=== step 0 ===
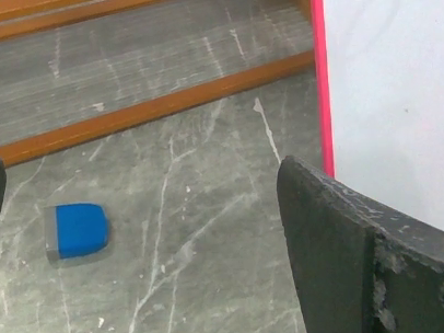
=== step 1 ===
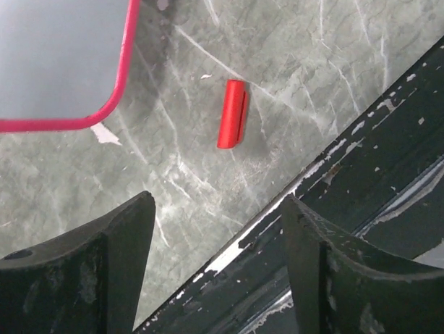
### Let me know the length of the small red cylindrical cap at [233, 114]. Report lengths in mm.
~40 millimeters

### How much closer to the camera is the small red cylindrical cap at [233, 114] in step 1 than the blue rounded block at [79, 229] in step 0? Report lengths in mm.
218 millimeters

